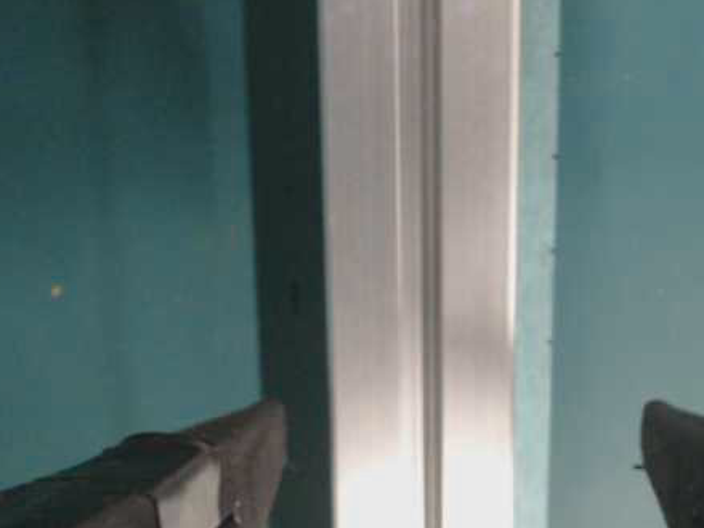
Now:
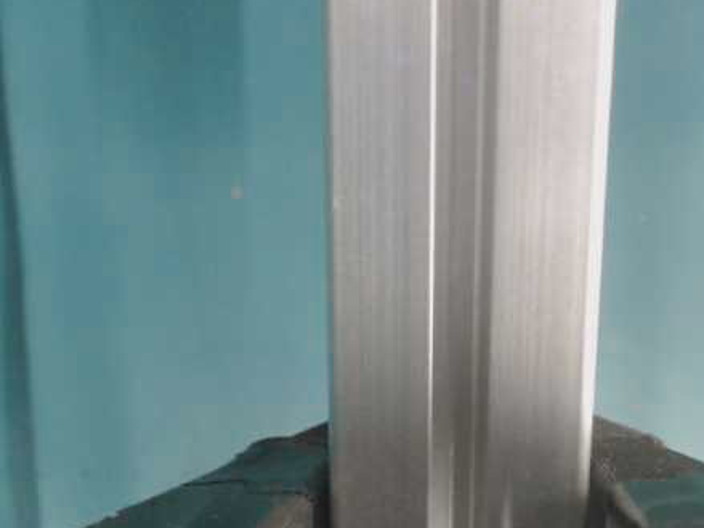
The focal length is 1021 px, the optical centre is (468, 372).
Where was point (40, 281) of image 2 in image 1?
out of view
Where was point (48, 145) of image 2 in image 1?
out of view
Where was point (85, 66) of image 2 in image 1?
out of view
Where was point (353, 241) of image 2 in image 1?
moved
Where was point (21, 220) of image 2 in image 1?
out of view
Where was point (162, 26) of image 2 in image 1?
out of view
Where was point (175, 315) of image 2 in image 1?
out of view
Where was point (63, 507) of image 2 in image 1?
out of view
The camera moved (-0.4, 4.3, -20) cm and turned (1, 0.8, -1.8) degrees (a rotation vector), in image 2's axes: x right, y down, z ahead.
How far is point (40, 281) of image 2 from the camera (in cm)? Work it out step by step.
Match in image 1: out of view, so can't triangulate
Estimated depth ~ 40.4 cm
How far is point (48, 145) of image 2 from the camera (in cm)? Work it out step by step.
Match in image 1: out of view, so can't triangulate
Estimated depth ~ 39.2 cm
